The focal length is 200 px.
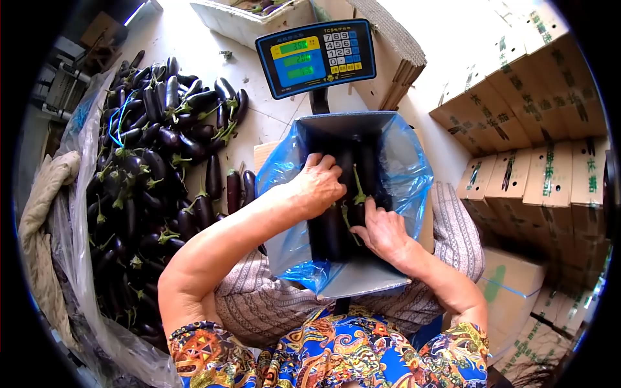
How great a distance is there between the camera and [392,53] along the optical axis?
1.014 ft

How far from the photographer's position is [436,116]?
2.199ft

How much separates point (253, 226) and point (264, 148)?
211 millimetres

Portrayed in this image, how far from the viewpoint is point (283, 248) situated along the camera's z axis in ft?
1.317

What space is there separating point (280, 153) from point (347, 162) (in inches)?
5.67

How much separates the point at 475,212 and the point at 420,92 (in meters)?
0.562

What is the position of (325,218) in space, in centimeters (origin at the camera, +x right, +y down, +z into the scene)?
(1.9, 4.7, 41.0)

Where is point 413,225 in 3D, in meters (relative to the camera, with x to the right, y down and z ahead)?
(0.198, 0.061, 0.367)

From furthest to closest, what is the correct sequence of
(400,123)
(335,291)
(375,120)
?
(375,120), (400,123), (335,291)

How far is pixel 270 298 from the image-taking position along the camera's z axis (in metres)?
0.339

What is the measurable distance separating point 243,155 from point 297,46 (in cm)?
46.1

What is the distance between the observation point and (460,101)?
49.6cm

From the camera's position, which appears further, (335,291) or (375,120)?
(375,120)

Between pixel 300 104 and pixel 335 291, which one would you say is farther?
pixel 300 104

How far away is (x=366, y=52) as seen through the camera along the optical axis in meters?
0.342

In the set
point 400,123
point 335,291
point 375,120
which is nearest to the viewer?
point 335,291

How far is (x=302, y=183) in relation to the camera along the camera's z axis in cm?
28.6

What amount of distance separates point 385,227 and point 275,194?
202 mm

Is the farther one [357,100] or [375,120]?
[357,100]

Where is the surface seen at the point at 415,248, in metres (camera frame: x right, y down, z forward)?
(0.174, 0.092, 0.311)

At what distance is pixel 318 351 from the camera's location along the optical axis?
0.261 m

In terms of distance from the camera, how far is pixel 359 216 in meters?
0.418

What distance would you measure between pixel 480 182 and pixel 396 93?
0.487m
